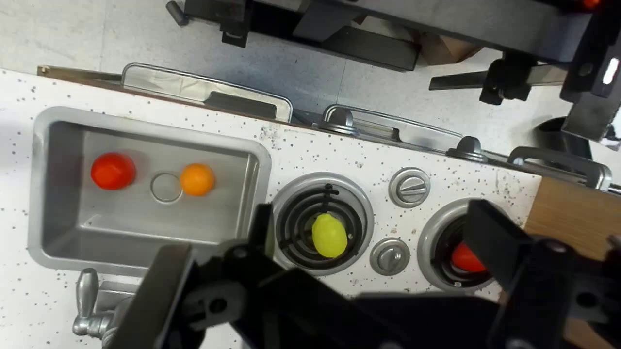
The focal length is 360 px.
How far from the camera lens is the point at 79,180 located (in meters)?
0.446

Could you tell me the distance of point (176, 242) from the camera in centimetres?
47.6

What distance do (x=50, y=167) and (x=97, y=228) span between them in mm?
101

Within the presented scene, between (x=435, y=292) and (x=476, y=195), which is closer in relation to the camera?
(x=476, y=195)

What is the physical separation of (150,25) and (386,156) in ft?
2.394

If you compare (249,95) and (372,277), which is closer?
(372,277)

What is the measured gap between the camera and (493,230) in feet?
0.453

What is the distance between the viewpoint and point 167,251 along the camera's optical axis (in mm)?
106

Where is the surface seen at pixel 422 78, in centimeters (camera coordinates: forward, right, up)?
(106.5, 33.7, 28.7)

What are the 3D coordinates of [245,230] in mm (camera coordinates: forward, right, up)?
(460, -83, -72)

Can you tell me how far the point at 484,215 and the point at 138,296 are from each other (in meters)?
0.127

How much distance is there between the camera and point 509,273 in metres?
0.128

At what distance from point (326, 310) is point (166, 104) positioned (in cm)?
37.4

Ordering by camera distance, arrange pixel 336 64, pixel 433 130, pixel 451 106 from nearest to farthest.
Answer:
pixel 433 130 < pixel 336 64 < pixel 451 106

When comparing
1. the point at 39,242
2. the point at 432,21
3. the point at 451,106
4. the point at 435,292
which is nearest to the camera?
the point at 432,21

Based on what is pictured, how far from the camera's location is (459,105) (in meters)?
1.108

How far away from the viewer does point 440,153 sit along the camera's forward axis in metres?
0.474

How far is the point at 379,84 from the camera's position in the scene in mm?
1043

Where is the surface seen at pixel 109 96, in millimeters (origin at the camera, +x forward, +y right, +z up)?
(380, -214, 83)

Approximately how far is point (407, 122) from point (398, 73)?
0.515m

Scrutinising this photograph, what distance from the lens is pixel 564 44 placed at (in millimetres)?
287

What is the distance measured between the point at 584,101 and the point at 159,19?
0.893m

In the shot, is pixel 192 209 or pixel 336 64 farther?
pixel 336 64
